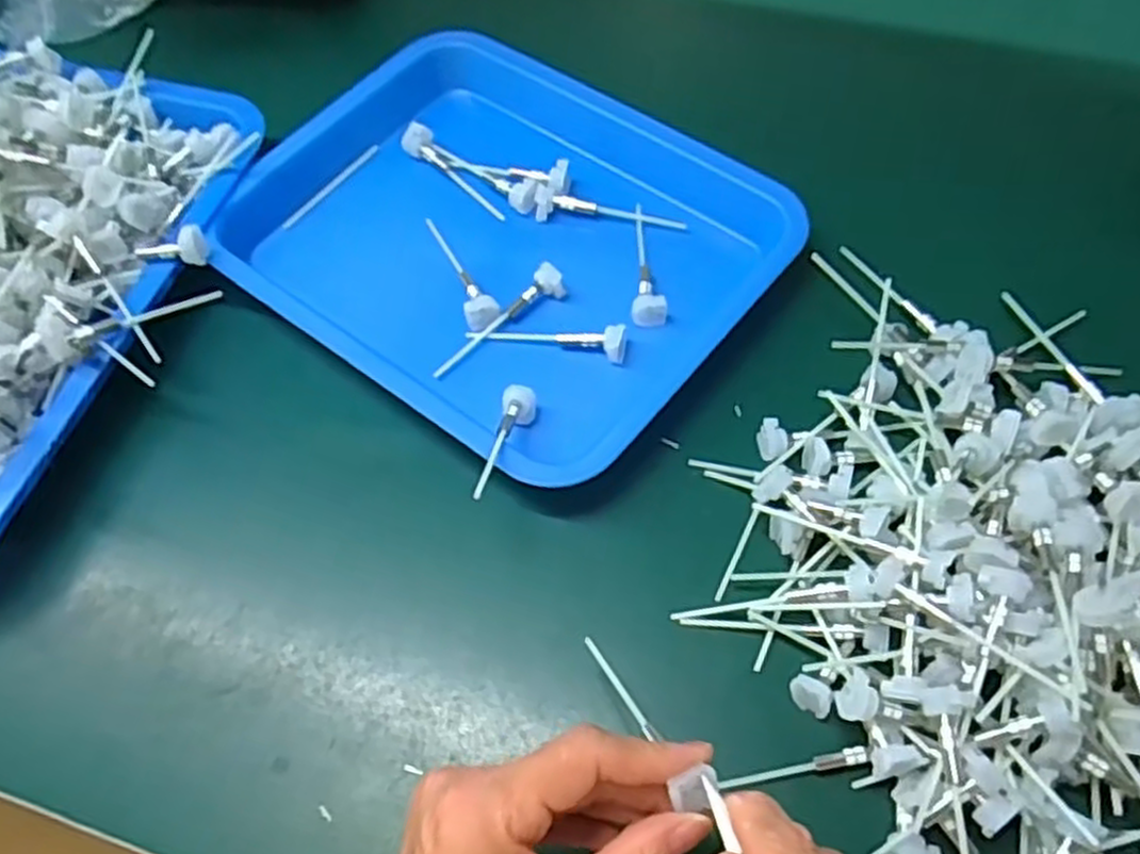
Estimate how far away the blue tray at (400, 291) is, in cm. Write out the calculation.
Opposite edges: (320, 110), (695, 371)
Real span ≈ 25.1 cm
Apparent span = √((695 − 320)² + (371 − 110)²) = 457 px
Focal length ≈ 820 px
Distance from the camera = focal length × real span / apparent span = 820 × 25.1 / 457 = 45.0 cm
